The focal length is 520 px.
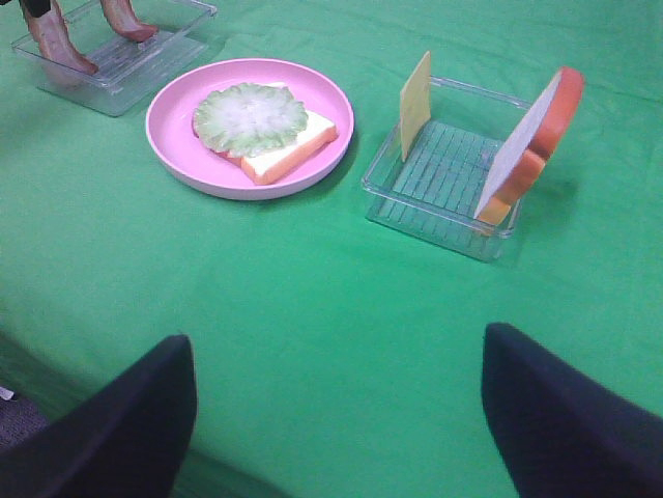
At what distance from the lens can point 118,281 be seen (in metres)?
0.420

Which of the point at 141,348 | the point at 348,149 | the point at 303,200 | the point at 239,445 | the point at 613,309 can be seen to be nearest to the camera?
the point at 239,445

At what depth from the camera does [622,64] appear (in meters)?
0.675

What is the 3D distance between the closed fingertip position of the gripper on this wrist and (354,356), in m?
0.274

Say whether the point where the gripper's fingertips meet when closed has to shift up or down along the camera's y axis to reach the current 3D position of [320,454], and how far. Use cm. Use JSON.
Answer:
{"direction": "down", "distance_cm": 11.6}

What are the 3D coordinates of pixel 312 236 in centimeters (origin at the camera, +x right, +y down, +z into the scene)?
(-1.8, 0.5, 46.0)

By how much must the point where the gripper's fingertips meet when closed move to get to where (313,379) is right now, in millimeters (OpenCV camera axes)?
(-14, 76, 253)

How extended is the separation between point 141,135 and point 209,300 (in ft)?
0.727

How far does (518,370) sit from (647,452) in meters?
0.032

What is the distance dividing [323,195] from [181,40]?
1.046 ft

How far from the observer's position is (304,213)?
1.569 feet

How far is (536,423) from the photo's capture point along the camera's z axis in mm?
95

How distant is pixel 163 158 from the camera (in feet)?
1.544

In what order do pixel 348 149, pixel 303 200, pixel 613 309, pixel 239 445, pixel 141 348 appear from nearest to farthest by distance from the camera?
pixel 239 445 → pixel 141 348 → pixel 613 309 → pixel 303 200 → pixel 348 149

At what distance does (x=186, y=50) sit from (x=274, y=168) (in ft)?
0.846

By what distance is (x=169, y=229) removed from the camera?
0.458 metres

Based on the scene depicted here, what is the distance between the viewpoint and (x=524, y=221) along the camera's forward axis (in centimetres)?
48.6

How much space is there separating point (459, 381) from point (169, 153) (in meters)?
0.334

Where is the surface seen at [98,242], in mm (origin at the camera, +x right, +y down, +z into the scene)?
(-199, 10, 445)

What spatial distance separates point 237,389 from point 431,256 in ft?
0.648

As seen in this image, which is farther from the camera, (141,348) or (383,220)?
(383,220)

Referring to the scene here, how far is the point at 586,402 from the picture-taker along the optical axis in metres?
0.083

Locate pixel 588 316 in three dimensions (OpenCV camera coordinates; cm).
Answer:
(20.7, 7.0, 42.1)

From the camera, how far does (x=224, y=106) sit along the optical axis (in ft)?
1.749

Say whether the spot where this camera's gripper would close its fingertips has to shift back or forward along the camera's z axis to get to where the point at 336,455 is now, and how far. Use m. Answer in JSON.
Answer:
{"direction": "forward", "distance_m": 0.220}

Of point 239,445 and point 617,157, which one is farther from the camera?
point 617,157
